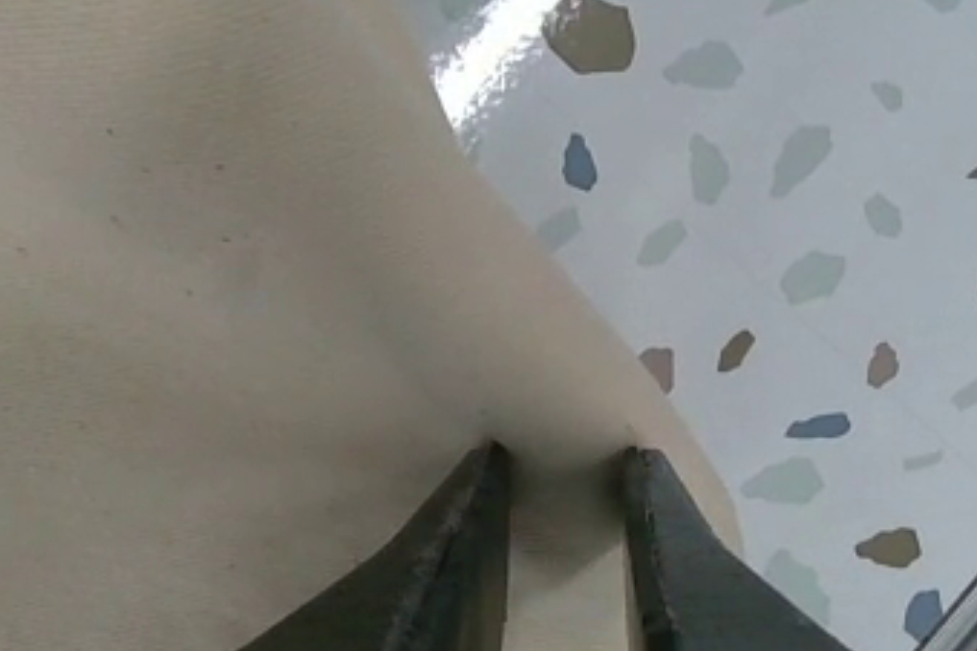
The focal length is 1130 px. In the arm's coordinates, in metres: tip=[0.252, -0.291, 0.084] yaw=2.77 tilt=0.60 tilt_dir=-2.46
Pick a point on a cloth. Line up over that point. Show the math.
Cloth: at (110, 280)
Going straight down, the gripper lands at: (570, 462)
Offset right in the picture ≈ -0.053 m
Offset up in the picture ≈ 0.026 m
Picture right, in the arm's axes = (cos(yaw), sin(yaw)) = (cos(2.77), sin(2.77)) = (-0.932, 0.363)
Picture up, in the arm's axes = (-sin(yaw), cos(yaw)) = (-0.363, -0.932)
Move = offset right × picture right + offset up × picture up = -0.053 × (-0.932, 0.363) + 0.026 × (-0.363, -0.932) = (0.040, -0.043) m
New position = tip + move = (0.252, -0.291) + (0.040, -0.043) = (0.292, -0.334) m
Distance to move = √(0.040² + (-0.043)²) = 0.059 m
Already lined up (within 0.02 m)? 0.059 ≥ 0.02, so no
